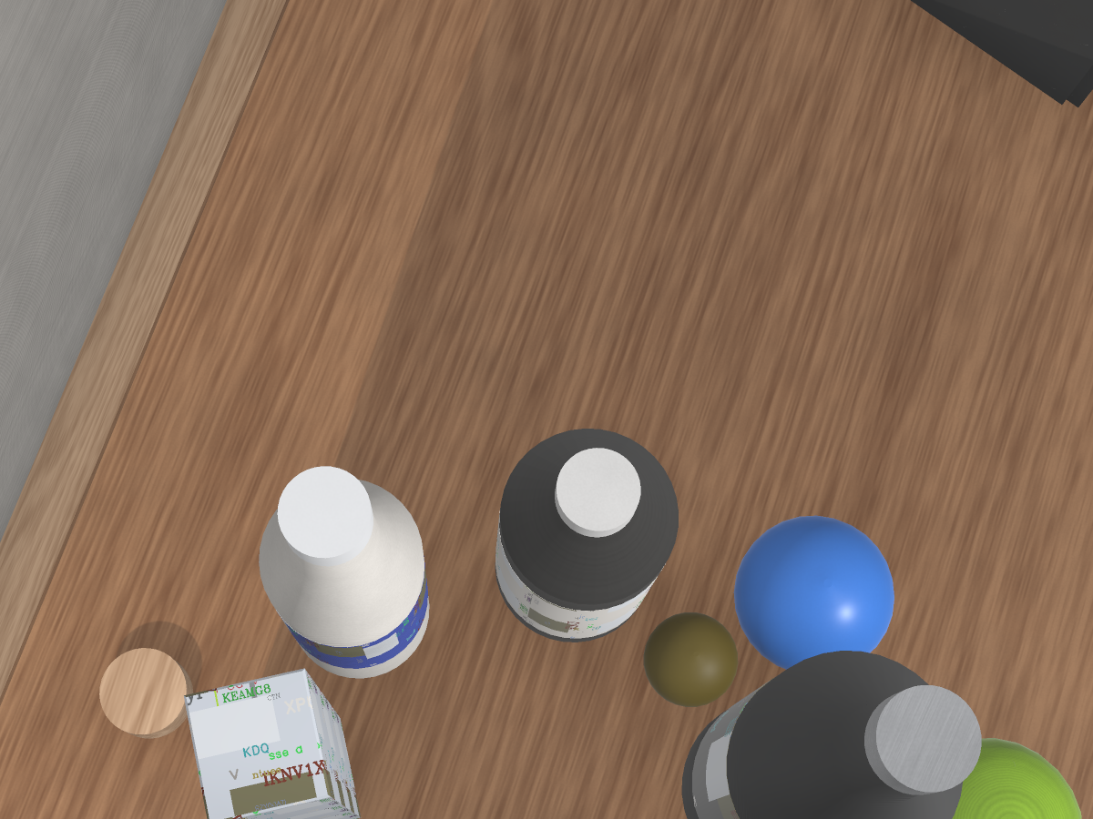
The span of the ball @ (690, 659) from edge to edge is 39 millimeters.
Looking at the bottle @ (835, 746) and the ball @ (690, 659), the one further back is the ball.
